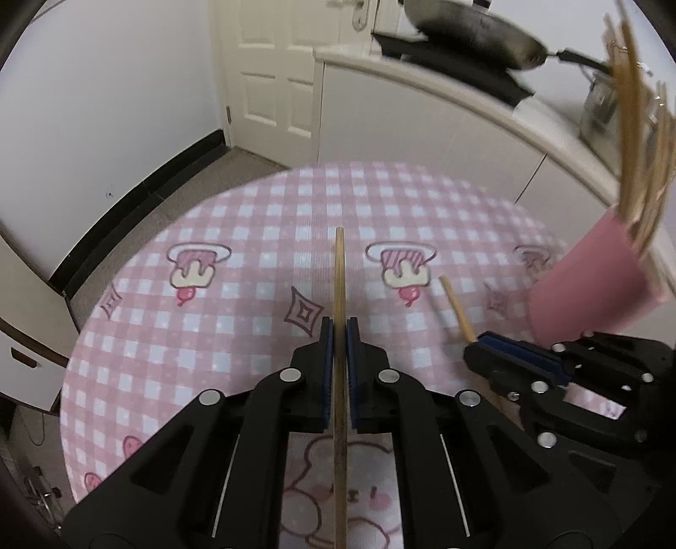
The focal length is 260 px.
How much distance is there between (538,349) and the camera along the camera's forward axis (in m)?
0.10

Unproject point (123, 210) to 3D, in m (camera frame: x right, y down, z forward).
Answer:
(-1.138, -0.261, 1.005)

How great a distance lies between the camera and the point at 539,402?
6.9 centimetres

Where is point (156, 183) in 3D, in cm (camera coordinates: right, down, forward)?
(-100.9, -42.1, 113.4)

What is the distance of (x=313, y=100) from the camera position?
16.26 inches

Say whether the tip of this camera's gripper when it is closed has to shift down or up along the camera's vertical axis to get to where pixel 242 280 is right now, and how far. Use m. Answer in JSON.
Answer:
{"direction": "up", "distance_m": 0.022}

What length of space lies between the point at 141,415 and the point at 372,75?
0.47 meters

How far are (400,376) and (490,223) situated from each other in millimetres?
202

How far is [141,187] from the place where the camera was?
105.4cm

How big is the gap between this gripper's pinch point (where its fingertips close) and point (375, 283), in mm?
53

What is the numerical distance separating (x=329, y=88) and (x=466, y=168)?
0.26 m

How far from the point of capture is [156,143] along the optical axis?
3.332 feet

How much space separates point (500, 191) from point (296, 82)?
95.7 cm

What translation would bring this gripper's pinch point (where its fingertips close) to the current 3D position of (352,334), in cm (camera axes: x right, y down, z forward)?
(0.6, -0.4, -2.6)

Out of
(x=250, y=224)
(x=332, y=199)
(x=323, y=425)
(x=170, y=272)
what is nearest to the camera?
(x=323, y=425)

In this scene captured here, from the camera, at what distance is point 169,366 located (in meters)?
0.13

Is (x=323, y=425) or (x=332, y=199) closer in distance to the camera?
(x=323, y=425)

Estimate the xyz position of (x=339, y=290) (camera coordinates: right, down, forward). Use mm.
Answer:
(0, 16, 138)

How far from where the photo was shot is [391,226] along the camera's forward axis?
0.20 m

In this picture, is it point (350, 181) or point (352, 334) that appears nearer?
point (352, 334)

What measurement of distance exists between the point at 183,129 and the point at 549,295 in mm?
1591

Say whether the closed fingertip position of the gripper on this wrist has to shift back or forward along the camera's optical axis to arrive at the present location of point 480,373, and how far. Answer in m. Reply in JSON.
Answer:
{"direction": "back", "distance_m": 0.020}

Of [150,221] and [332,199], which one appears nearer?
[332,199]

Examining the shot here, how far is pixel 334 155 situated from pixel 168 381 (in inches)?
18.30

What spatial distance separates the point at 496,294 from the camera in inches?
6.92

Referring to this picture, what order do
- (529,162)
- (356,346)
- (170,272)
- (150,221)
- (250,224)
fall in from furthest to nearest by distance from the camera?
(150,221)
(529,162)
(250,224)
(170,272)
(356,346)

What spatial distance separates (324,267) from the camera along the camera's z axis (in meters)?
0.18
